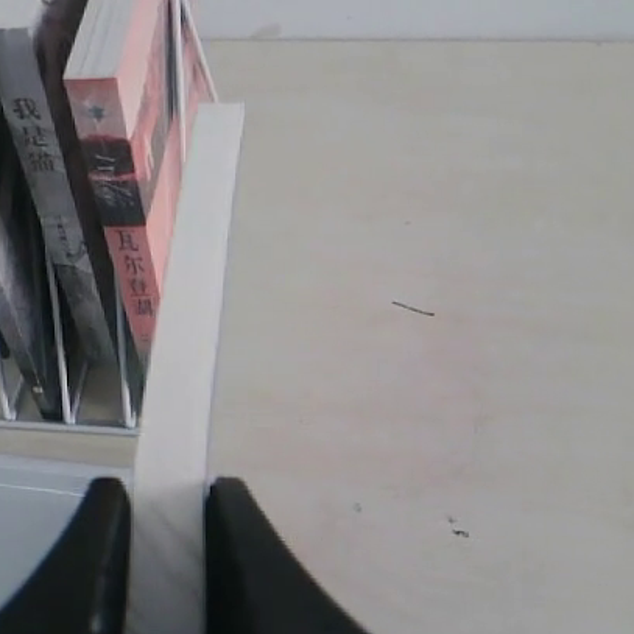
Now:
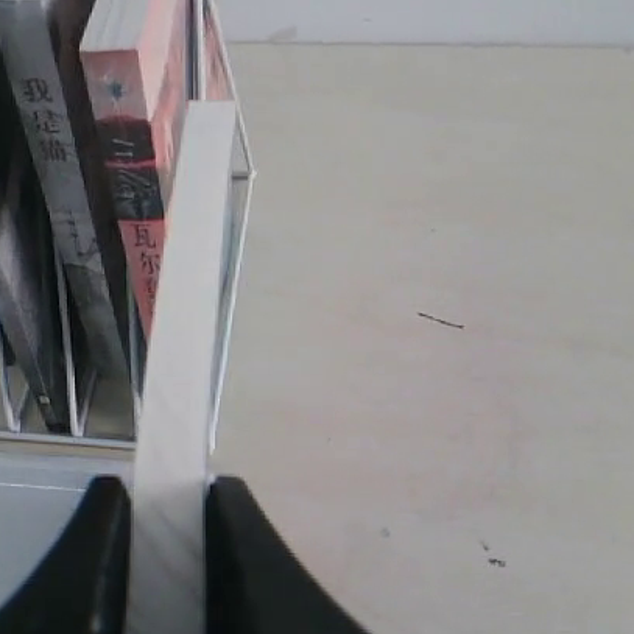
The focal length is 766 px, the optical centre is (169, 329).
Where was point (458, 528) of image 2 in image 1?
[426, 504]
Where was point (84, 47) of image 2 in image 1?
[68, 75]
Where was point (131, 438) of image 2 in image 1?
[122, 425]
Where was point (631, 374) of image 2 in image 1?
[589, 358]
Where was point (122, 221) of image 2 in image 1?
[107, 228]
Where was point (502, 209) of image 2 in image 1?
[472, 202]
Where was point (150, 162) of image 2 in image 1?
[130, 175]
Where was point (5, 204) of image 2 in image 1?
out of view
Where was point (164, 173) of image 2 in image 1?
[144, 184]
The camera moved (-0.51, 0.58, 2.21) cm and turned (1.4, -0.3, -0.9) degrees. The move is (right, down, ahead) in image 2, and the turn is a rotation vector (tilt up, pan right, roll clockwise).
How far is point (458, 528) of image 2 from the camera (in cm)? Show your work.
Same point in image 1: (426, 504)
Lens distortion: small
Corrected for the turn = (426, 504) rotated by (-1.4, 0.3, 0.9) degrees = (429, 528)
Shift in x = 429 - 458 = -29 px
Pixels from centre = 429 - 169 = 260 px
Depth = (focal length * move right - pixels from centre * move ahead) / shift = (766 * (-0.51) - 260 * 2.21) / (-29) = (-390.66 - 574.6) / (-29) = -965.26 / (-29) = 33.3 cm
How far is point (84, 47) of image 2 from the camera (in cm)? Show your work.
Same point in image 1: (68, 75)
Lens distortion: small
Corrected for the turn = (68, 75) rotated by (-1.4, 0.3, 0.9) degrees = (77, 94)
Shift in y = 94 - 47 = 47 px
Pixels from centre = 94 - 329 = -235 px
Depth = (focal length * move down - pixels from centre * move ahead) / shift = (766 * 0.58 - (-235) * 2.21) / 47 = (444.28 - (-519.35)) / 47 = 963.63 / 47 = 20.5 cm
